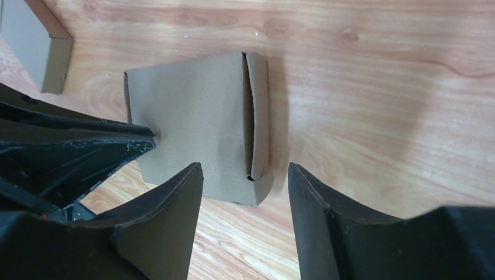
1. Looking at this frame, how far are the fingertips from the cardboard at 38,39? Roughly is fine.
About 0.32 meters.
